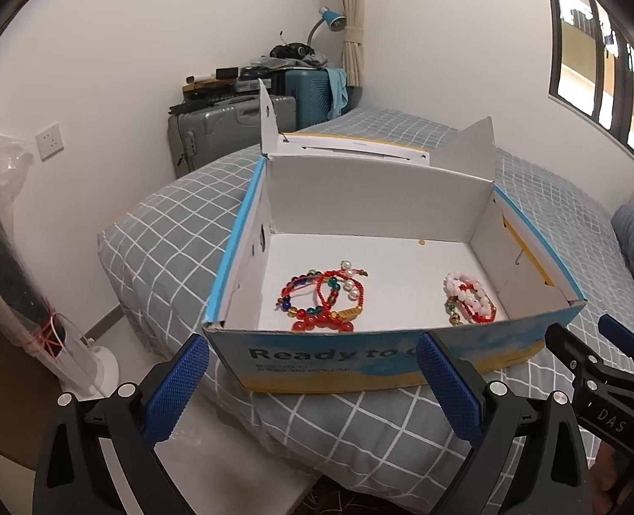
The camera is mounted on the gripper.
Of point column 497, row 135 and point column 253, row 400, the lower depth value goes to point column 253, row 400.
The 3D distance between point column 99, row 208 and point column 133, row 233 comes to 0.512 m.
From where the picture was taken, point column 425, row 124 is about 1.025 m away.
